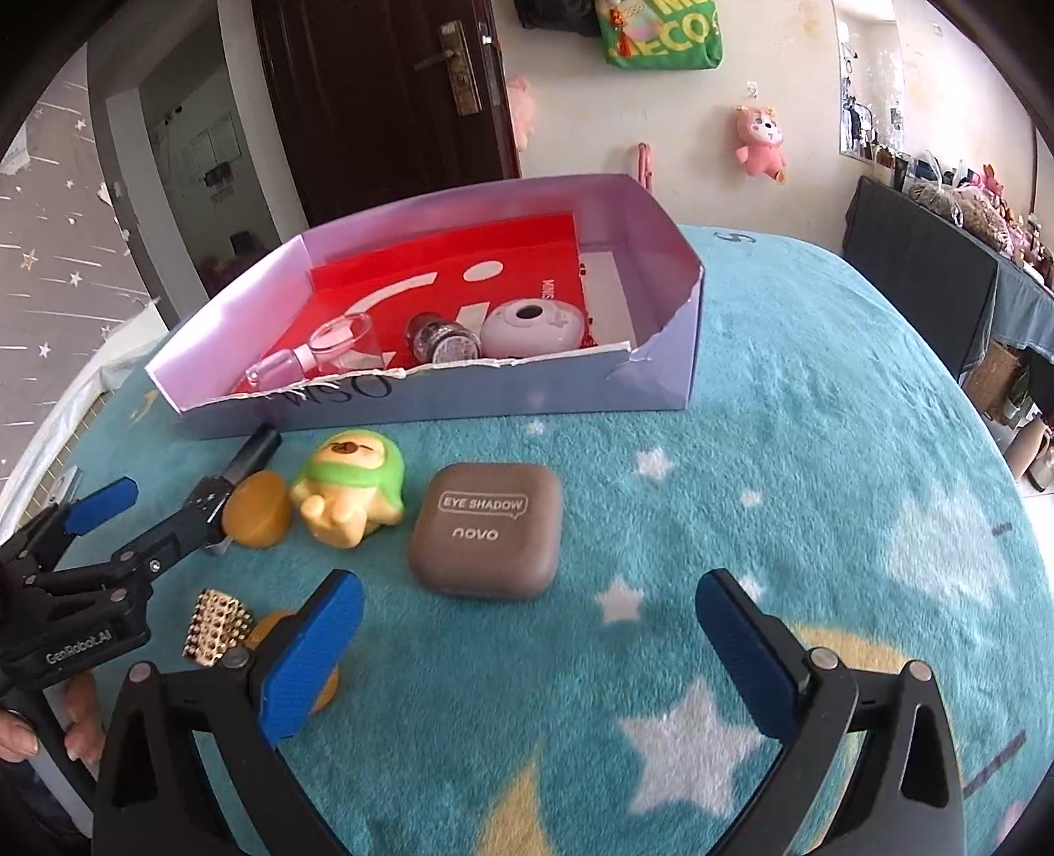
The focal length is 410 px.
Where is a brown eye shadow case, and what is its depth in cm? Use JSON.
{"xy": [488, 531], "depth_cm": 12.4}
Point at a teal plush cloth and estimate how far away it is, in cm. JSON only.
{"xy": [791, 396], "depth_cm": 16.8}
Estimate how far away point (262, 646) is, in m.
0.068
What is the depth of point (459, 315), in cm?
25.5
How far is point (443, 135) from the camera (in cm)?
72.7
